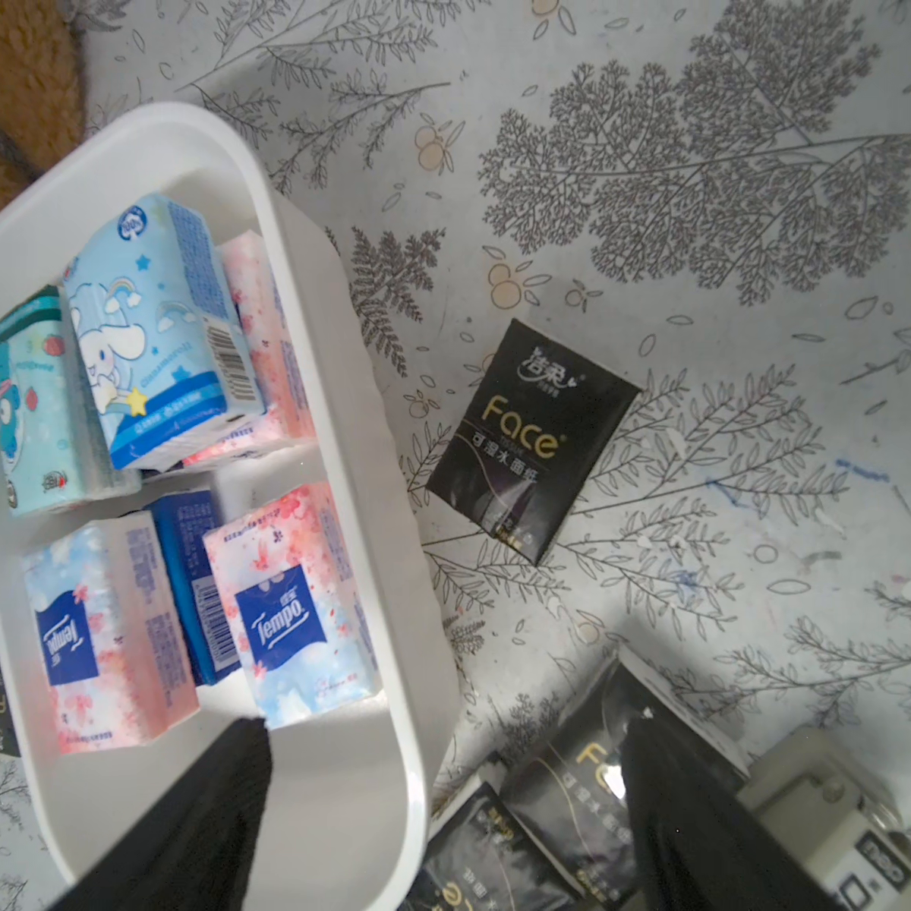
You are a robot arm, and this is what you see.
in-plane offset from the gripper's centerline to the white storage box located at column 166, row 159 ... Left by 9.6 cm, up by 9.4 cm.
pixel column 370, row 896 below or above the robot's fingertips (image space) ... Below.
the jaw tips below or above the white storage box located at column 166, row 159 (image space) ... Below.
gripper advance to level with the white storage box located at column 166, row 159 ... 13.2 cm.
